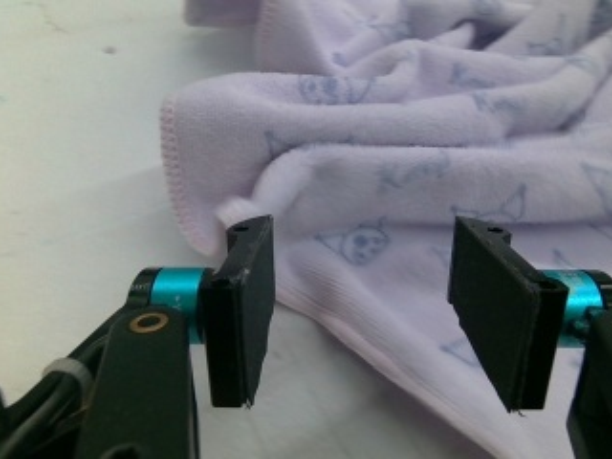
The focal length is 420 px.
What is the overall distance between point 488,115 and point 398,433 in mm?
135

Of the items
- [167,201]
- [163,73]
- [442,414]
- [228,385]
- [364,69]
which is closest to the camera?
[228,385]

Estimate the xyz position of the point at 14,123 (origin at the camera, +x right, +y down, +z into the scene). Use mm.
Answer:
(-129, -47, 188)

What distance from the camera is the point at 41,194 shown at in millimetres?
167

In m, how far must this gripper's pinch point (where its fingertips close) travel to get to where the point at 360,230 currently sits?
0.046

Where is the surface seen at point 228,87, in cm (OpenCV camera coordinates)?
(-2.6, -4.7, 13.9)

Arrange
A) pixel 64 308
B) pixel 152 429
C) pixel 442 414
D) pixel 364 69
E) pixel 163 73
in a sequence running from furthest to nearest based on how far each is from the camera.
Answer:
pixel 163 73, pixel 364 69, pixel 64 308, pixel 442 414, pixel 152 429

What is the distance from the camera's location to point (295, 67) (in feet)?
0.631

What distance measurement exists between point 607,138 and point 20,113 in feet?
0.871

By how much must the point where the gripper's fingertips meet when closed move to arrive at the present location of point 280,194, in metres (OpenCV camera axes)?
(-0.023, -0.019, 0.024)

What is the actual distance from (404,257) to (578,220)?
0.082 metres

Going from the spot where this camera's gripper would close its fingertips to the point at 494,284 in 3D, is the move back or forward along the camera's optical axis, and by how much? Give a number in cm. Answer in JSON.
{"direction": "back", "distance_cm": 3.1}

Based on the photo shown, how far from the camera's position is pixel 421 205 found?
15.8 cm

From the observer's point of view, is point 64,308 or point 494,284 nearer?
point 494,284

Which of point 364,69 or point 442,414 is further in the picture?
point 364,69

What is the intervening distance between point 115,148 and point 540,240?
0.186 metres

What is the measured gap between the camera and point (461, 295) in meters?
0.096

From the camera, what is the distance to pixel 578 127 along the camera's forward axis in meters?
0.191

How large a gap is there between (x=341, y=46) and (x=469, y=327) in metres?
0.163

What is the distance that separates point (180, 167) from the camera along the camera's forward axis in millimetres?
134

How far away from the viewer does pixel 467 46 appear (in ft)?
0.750

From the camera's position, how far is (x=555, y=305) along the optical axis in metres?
0.069

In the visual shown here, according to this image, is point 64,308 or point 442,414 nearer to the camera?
point 442,414

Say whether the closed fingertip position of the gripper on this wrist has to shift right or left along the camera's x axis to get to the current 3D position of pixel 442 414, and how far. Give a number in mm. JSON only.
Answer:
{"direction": "right", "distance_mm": 23}

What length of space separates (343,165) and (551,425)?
0.100m

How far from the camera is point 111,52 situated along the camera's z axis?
226mm

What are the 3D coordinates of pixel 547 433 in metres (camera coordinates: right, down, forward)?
(0.065, 0.055, 0.108)
